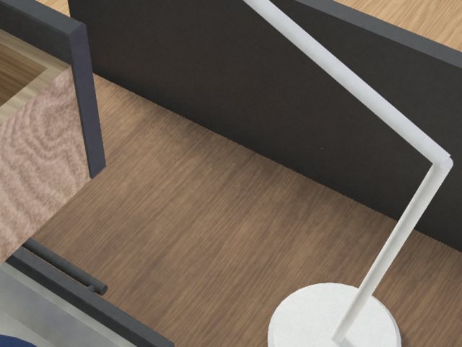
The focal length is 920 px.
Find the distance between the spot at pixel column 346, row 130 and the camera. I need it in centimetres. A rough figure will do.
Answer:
~95 centimetres
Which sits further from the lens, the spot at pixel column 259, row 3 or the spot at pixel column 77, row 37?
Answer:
The spot at pixel column 259, row 3
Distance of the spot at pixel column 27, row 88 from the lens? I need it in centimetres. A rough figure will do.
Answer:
~44 centimetres
